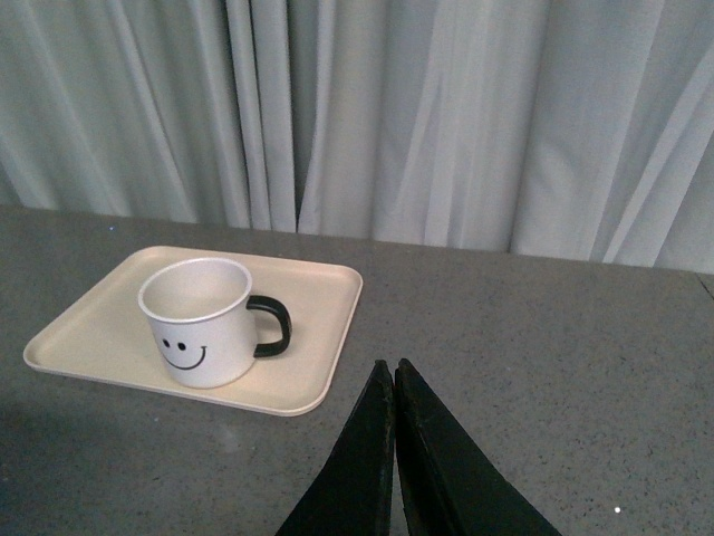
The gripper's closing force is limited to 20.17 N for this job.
### distance camera the mug seen at (x=199, y=322)
A rough figure will do. Use a full sentence.
The camera sees the mug seen at (x=199, y=322) at a depth of 34 cm.

### From this vantage point, how far off is the point at (x=497, y=216)? A rough figure will do. Use a full sentence.
Relative to the camera, the point at (x=497, y=216) sits at a depth of 59 cm.

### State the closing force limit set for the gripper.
20.17 N

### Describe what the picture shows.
A white mug with a smiley face and a black handle sits on a cream tray on a dark speckled surface, with pale curtains behind and dark gripper fingers in the foreground.

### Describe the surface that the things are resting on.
They are on a flat, dark grey speckled surface.

### Give the depth of the plate seen at (x=78, y=336) relative to the camera. A rough figure will do. Use a full sentence.
The distance from the camera to the plate seen at (x=78, y=336) is 46 cm.

### How far is the point at (x=77, y=327) from where the picture was taken? A rough figure will do. Use a full sentence.
From the lens, the point at (x=77, y=327) is about 47 cm away.

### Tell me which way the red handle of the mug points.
The handle is black, and it points right.

